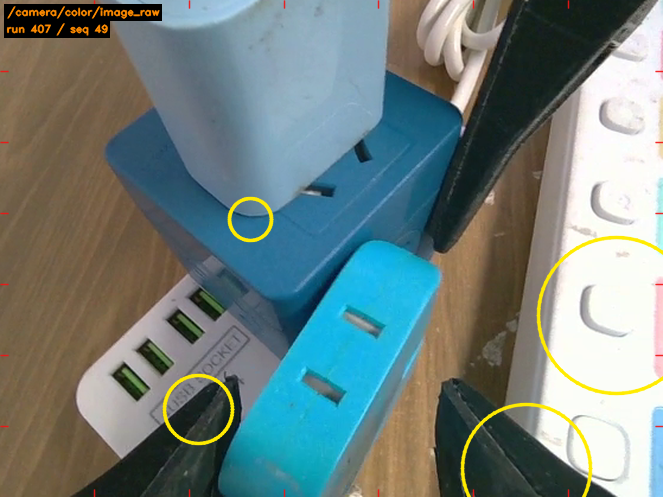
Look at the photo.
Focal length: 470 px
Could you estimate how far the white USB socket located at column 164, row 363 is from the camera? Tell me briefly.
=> It's about 6 inches away.
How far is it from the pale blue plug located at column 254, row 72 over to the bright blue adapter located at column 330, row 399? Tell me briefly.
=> The distance is about 2 inches.
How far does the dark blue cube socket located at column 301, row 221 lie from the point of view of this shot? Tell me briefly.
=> Approximately 3 inches.
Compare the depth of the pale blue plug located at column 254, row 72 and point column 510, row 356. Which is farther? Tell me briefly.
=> Probably point column 510, row 356.
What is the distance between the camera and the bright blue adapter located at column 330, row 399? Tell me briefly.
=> The depth is 3 inches.
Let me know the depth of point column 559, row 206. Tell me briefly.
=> About 6 inches.
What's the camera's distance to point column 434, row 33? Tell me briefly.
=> Maybe 8 inches.
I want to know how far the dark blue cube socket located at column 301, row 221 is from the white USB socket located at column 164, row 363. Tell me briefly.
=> Around 4 inches, point to point.
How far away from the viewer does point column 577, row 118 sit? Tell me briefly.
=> Point column 577, row 118 sits about 7 inches away.
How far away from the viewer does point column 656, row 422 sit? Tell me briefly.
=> Roughly 5 inches from the viewpoint.
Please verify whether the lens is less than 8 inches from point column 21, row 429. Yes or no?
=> Yes
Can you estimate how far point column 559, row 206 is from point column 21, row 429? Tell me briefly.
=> Approximately 8 inches.
